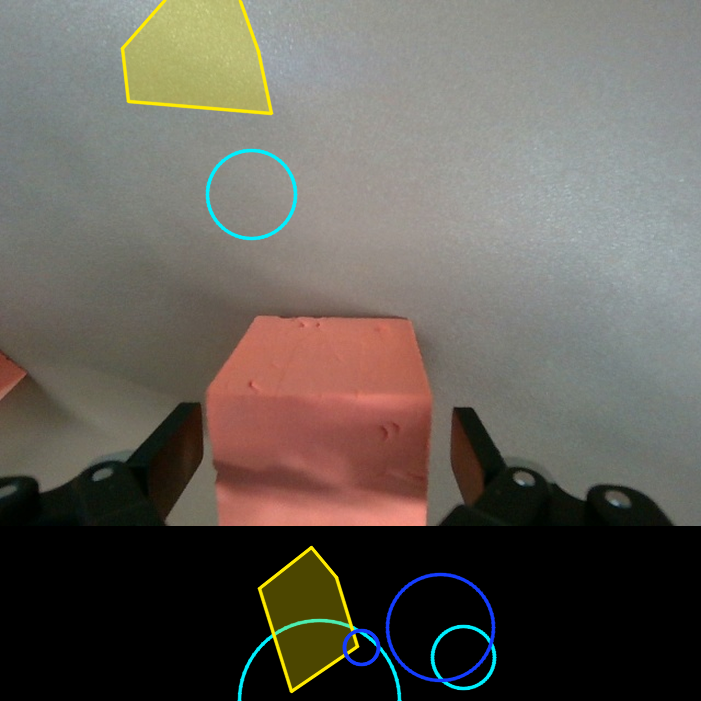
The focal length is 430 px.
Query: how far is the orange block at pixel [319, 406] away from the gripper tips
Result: The fingertips are 56 millimetres from the orange block at pixel [319, 406].
